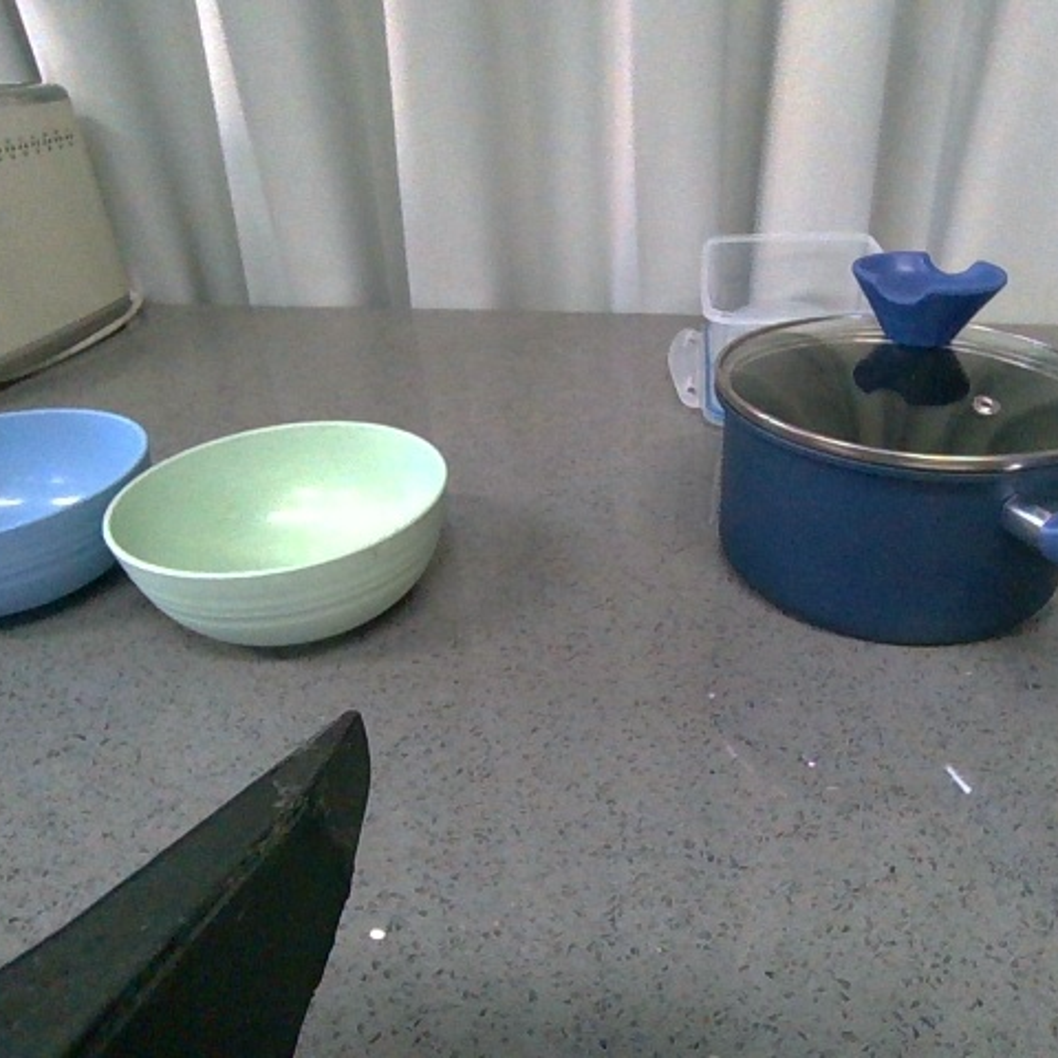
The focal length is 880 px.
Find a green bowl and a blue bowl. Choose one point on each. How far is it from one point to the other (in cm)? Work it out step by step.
Green bowl: at (276, 534), depth ≈ 42.2 cm
Blue bowl: at (27, 479), depth ≈ 44.5 cm
Offset in the image plane ≈ 14.2 cm
Depth offset = 44.5 − 42.2 = 2.3 cm
Total distance = √(offset in the image plane² + depth offset²) = √(14.2² + 2.3²) = 14.4 cm
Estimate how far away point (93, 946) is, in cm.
6.5
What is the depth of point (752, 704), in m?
0.337
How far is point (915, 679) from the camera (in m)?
0.348
